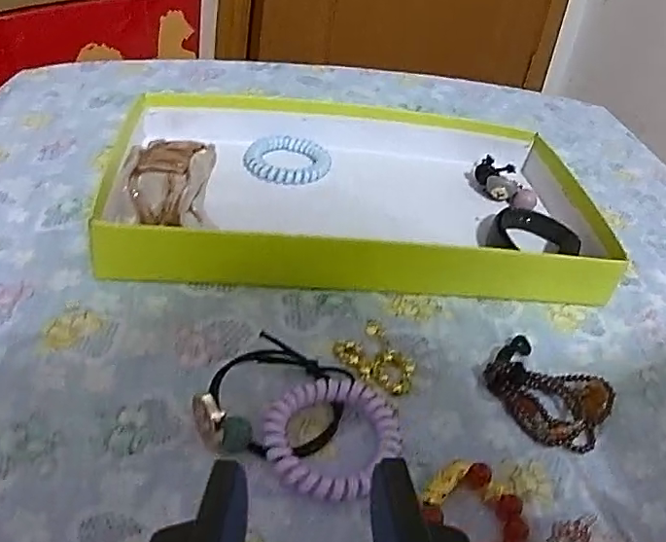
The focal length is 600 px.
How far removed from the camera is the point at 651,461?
236 mm

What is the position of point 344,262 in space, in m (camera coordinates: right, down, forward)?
(0.005, -0.004, 0.279)

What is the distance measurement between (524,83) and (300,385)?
1484 millimetres

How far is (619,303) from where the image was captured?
12.78 inches

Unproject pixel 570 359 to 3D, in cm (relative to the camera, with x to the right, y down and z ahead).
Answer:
(11.9, 4.2, 28.0)

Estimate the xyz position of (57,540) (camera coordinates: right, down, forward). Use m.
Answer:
(-0.092, 0.089, 0.171)

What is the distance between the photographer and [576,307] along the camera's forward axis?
12.39 inches

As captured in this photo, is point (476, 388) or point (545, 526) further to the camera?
point (476, 388)

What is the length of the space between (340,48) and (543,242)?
92.8cm

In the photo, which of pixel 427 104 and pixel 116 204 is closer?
pixel 116 204

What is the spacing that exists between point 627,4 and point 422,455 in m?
1.502

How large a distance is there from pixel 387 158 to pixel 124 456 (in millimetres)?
274

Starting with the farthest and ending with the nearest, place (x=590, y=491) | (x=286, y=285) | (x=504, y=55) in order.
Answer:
(x=504, y=55) > (x=286, y=285) > (x=590, y=491)

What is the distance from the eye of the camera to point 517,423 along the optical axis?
0.799ft

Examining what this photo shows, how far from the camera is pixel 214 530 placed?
0.090 meters

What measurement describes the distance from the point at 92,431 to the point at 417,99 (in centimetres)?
40.3

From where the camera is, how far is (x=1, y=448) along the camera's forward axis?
19.3 cm

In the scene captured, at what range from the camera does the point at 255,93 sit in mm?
468

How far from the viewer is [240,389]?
235mm

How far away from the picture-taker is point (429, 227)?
1.137 feet

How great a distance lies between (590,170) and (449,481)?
34.7cm

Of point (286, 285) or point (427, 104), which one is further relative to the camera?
point (427, 104)

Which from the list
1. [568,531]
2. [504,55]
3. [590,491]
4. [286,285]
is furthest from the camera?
[504,55]
